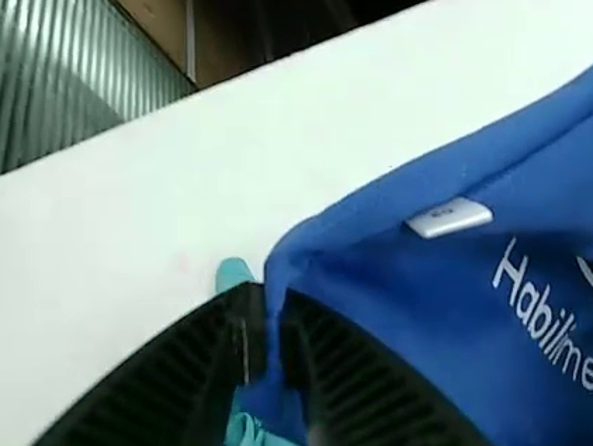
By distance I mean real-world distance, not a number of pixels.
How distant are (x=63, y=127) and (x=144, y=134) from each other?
0.406 meters

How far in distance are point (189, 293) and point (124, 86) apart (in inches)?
28.04

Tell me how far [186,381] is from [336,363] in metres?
0.025

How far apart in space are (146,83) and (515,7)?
0.814 m

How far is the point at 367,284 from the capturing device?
0.525 feet

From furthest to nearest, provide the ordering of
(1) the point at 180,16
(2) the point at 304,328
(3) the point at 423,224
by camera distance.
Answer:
1. (1) the point at 180,16
2. (3) the point at 423,224
3. (2) the point at 304,328

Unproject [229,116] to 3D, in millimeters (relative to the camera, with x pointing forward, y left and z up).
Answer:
(530, 56, 89)

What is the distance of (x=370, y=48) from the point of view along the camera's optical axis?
1.644 feet

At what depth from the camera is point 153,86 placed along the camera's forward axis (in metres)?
1.164

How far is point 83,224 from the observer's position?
54.1 centimetres

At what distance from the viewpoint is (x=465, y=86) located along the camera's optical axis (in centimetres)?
45.1

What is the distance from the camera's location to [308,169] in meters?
0.474

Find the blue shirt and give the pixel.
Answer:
(527, 341)

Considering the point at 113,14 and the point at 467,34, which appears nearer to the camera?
the point at 467,34

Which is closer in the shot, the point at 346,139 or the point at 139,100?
the point at 346,139

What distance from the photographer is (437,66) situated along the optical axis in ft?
1.537

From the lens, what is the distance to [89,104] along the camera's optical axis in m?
0.982

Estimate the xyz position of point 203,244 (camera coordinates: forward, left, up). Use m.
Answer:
(0.482, 0.071, -0.016)
